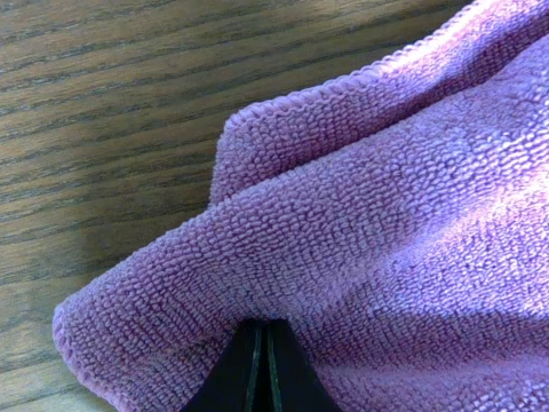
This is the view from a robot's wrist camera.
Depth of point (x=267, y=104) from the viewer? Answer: 0.085 m
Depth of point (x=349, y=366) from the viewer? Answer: 0.093 m
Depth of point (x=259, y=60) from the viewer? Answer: 0.097 m
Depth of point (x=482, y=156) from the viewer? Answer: 0.079 m
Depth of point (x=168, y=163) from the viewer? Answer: 0.096 m
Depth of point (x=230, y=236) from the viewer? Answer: 0.079 m
